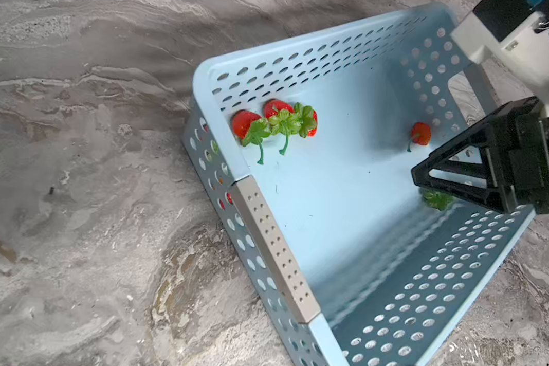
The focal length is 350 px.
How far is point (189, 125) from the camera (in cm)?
23.5
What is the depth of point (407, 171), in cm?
37.8
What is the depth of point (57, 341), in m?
0.197
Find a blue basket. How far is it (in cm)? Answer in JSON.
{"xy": [369, 269], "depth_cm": 31.8}
